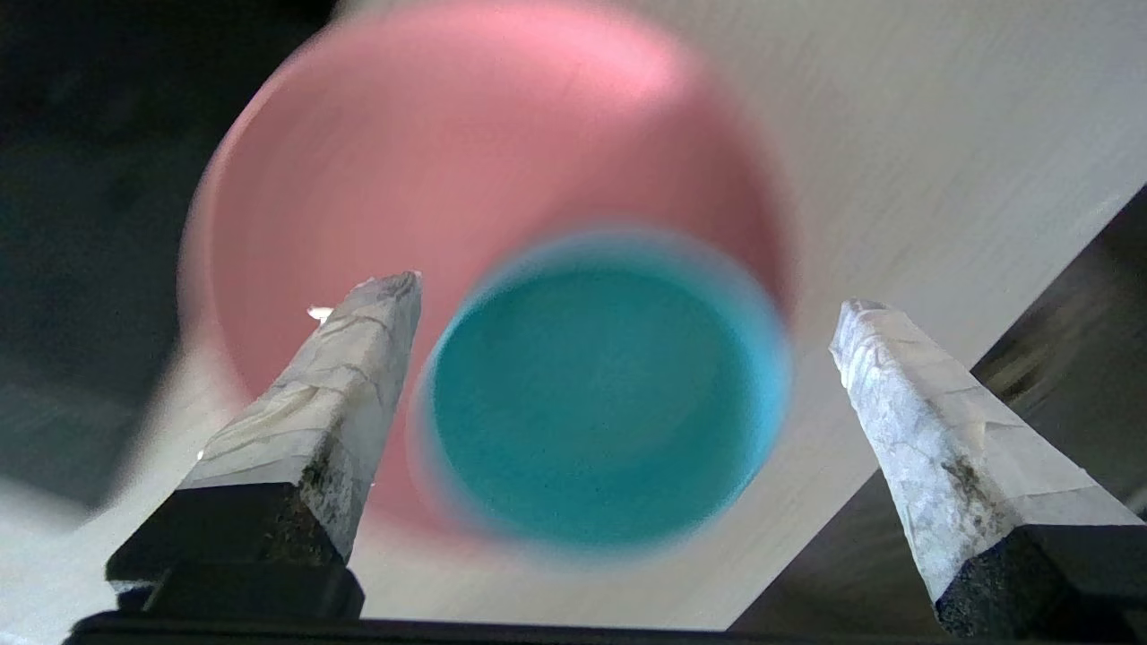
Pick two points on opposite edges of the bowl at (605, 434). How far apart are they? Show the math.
True size ~ 11.4 cm
Opposite edges: (605, 235), (605, 550)
Size in the image = 550 - 235 = 315 px
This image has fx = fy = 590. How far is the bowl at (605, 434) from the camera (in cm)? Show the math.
Depth = focal length * true size / size in the image = 590 * 11.4 / 315 = 21.4 cm
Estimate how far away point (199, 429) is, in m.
0.234
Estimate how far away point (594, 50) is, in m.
0.186
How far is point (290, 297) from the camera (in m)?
0.209
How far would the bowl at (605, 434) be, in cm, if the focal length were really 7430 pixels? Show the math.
Depth = focal length * true size / size in the image = 7430 * 11.4 / 315 = 268.9 cm
